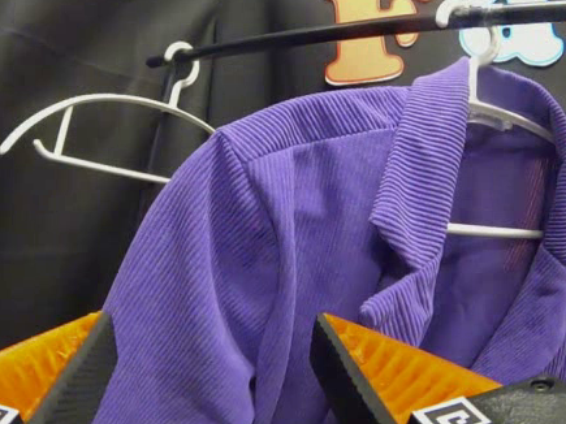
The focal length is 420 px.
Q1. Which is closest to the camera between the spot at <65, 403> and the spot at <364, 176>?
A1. spot at <65, 403>

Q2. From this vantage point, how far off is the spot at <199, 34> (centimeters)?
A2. 90.8

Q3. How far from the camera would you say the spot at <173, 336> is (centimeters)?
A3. 23.7

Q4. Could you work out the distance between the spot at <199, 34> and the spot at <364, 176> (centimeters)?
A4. 85.4

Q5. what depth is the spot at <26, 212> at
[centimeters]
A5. 53.1

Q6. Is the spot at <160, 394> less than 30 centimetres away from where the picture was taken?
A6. Yes

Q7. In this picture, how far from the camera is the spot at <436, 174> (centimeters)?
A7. 21.9

